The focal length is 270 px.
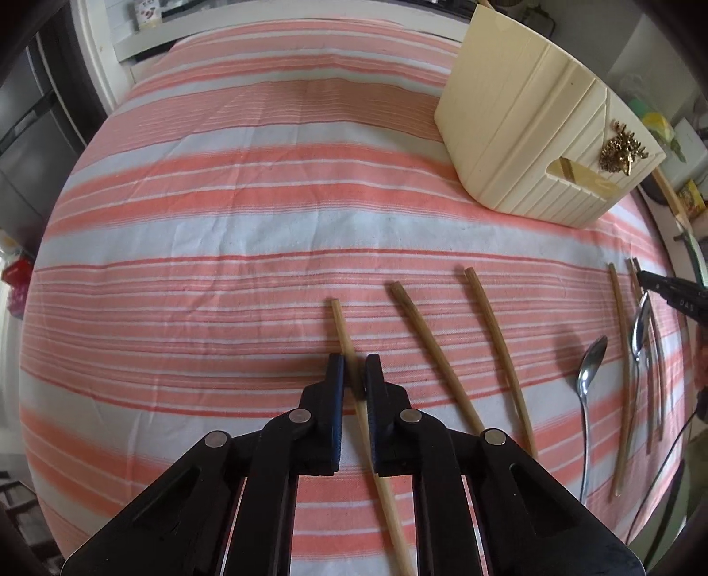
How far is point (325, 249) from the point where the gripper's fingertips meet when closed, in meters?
0.06

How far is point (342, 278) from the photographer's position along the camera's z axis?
0.453ft

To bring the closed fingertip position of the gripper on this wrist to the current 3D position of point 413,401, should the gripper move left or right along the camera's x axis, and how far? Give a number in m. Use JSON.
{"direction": "right", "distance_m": 0.030}

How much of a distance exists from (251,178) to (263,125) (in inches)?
2.24

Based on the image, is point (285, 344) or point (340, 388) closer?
point (340, 388)

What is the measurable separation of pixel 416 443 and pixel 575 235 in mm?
235

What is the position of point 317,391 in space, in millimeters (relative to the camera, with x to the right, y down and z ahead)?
(-13, 36, 97)

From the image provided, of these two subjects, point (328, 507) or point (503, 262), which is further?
point (503, 262)

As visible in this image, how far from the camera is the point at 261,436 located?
6.9 cm

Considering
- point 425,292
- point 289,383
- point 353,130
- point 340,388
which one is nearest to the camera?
point 340,388

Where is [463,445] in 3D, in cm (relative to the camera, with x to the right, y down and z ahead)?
(3.5, 4.8, 7.1)

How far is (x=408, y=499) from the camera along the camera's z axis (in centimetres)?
10.4

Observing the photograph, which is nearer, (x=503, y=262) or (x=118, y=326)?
(x=118, y=326)

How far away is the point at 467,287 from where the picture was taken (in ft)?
0.48

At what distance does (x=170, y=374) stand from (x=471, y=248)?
0.18m

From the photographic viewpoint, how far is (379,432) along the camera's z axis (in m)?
0.08

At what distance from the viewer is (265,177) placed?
152 mm

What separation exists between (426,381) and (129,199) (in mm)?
221

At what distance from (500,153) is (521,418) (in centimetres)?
15.7

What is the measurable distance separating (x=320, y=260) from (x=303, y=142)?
9.2cm

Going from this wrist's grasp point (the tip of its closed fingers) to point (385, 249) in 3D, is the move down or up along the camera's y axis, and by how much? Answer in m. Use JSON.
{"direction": "up", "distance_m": 0.059}

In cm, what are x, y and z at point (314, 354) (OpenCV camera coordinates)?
(-1.7, 2.8, 12.4)

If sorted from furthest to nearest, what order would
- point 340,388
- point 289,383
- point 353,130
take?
point 353,130
point 289,383
point 340,388

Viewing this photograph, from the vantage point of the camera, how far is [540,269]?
159mm

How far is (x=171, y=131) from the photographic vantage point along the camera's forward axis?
0.526 ft

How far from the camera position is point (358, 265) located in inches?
5.57

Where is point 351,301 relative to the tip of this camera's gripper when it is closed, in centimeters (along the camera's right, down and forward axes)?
(0.0, -3.1, 0.4)
